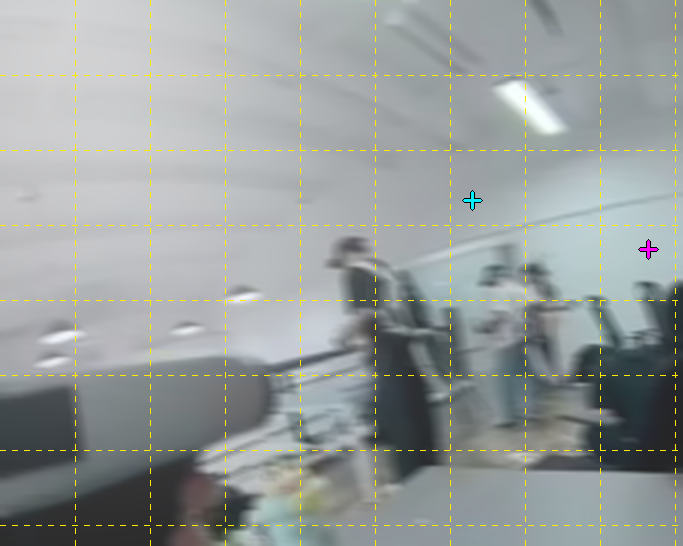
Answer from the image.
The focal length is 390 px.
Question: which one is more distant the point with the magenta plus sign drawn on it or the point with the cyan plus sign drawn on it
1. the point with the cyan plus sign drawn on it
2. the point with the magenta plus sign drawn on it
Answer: 1.

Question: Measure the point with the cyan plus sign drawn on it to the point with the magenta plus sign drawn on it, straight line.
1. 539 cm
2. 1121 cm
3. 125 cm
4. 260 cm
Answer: 4.

